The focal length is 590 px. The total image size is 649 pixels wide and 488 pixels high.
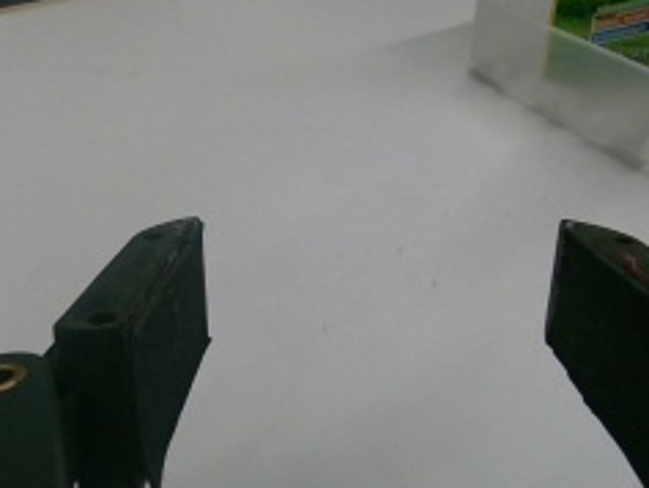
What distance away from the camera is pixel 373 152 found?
0.31 meters

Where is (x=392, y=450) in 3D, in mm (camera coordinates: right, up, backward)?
(22, -66, -192)

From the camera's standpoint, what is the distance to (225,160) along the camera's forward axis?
0.29 m

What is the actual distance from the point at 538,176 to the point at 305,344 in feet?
0.53

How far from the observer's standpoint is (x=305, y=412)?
20.0 centimetres

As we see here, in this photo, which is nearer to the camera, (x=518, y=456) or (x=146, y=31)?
(x=518, y=456)

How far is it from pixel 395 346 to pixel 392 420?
0.099 ft

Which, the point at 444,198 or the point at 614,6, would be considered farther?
the point at 614,6

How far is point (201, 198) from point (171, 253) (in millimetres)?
190

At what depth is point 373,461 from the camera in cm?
18.9

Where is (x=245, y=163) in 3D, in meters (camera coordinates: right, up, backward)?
(-0.040, 0.040, -0.295)

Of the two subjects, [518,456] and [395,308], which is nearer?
[518,456]

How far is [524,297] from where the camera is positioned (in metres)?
0.24

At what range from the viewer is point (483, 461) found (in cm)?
19.2

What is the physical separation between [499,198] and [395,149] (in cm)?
6.0

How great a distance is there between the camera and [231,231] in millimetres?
259

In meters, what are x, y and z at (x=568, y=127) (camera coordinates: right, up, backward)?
(0.139, 0.067, -0.338)

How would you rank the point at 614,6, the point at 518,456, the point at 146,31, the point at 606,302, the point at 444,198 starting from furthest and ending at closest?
the point at 146,31 > the point at 614,6 > the point at 444,198 > the point at 518,456 > the point at 606,302

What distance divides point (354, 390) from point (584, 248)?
12.9cm

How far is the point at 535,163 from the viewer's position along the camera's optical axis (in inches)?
12.36

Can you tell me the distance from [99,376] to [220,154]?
0.782 feet

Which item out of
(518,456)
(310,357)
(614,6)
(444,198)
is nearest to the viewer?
(518,456)

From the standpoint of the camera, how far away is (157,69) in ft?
1.16
